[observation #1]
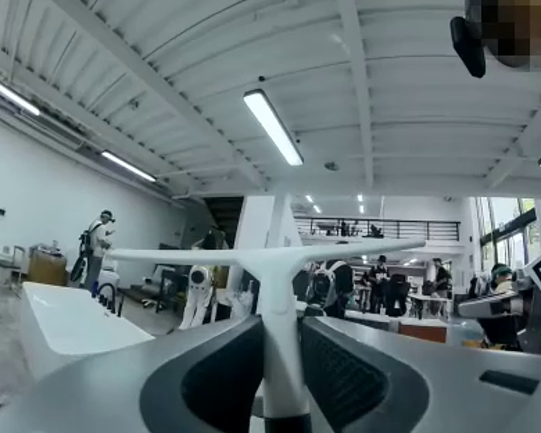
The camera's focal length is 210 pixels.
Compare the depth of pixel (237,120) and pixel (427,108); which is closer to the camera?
pixel (427,108)
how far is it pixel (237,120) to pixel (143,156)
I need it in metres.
2.20m
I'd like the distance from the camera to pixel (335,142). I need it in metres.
2.58m
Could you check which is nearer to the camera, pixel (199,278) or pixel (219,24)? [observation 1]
pixel (219,24)
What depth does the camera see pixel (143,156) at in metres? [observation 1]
3.53m
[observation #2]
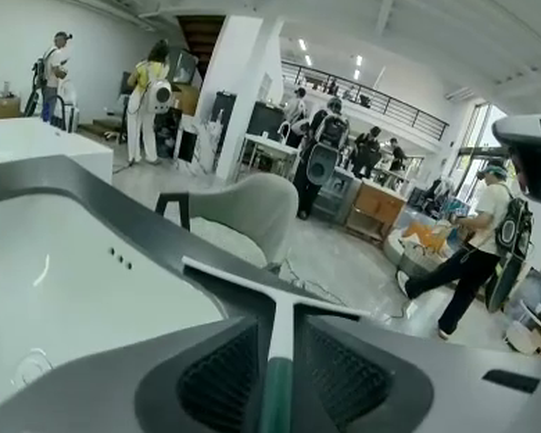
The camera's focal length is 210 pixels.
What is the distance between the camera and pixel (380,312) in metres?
1.51m
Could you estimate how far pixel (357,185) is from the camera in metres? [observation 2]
2.86m
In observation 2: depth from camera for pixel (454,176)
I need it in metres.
5.77m
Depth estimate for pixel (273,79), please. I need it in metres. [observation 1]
1.80m
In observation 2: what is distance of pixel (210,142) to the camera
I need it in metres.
3.03m
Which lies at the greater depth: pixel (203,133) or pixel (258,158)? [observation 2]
pixel (258,158)
